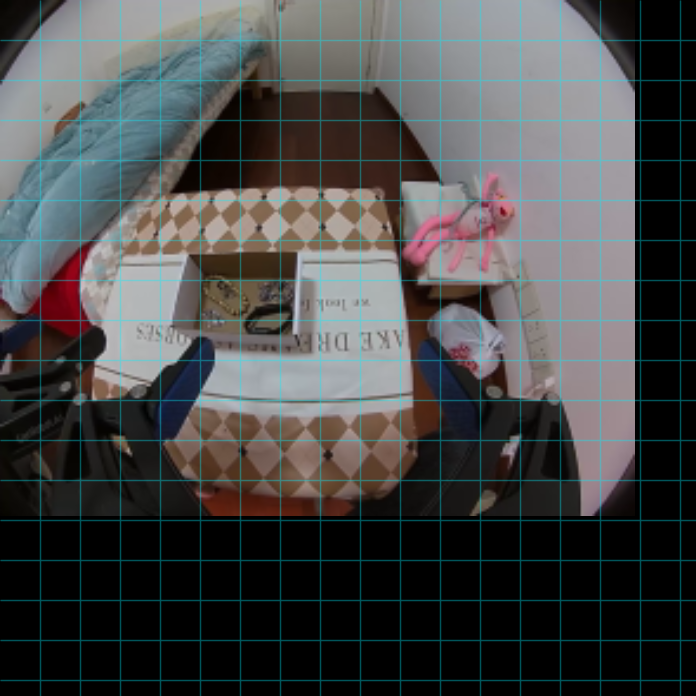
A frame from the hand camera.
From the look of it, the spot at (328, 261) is 420 millimeters from the camera.
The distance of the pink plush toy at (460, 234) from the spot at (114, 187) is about 1037 millimeters.
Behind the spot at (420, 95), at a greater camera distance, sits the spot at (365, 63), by 474 millimeters.
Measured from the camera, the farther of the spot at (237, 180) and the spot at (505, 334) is the spot at (237, 180).
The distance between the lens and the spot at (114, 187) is 405 millimeters.
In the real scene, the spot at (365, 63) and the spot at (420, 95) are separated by 937 millimeters, point to point.
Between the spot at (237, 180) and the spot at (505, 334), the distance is 1397 millimeters.
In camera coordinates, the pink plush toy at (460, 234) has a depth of 741 millimeters.
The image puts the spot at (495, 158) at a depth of 636 millimeters.
